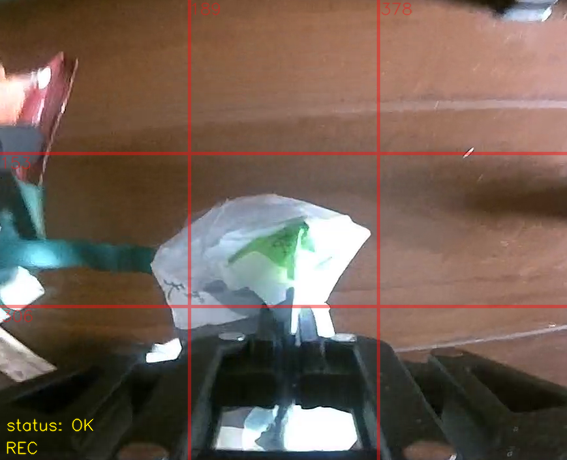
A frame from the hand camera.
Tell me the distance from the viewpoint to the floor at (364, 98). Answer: The camera is 28.3 centimeters from the floor at (364, 98).
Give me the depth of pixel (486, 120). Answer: I'd estimate 28.1 centimeters.
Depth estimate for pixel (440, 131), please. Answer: Maybe 28.2 centimeters.
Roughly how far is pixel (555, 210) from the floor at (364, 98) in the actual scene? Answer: Around 14.5 centimeters, point to point.
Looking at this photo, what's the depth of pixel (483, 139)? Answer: Pixel (483, 139) sits about 28.2 centimeters away.
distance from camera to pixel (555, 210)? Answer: 28.0 centimeters.
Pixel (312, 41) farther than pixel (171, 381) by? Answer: Just about 20.5 centimeters.
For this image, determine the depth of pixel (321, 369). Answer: Depth: 9.9 centimeters.
